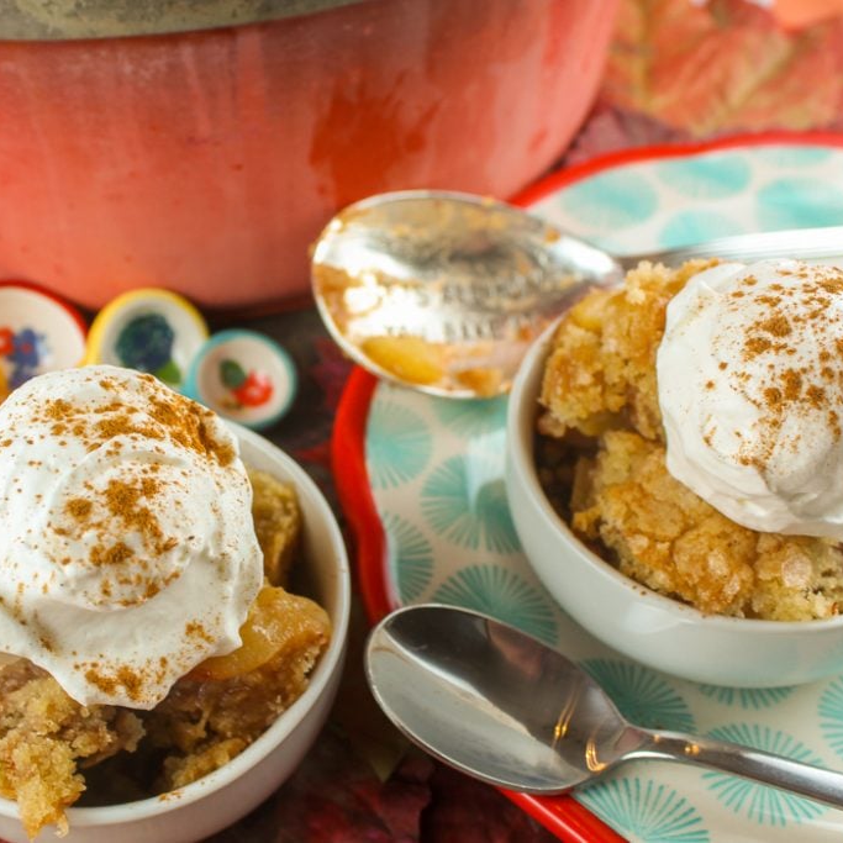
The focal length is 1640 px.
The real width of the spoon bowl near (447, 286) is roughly 0.049 m.
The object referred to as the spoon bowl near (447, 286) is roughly 0.074 m long.
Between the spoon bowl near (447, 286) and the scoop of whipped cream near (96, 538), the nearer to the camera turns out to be the scoop of whipped cream.
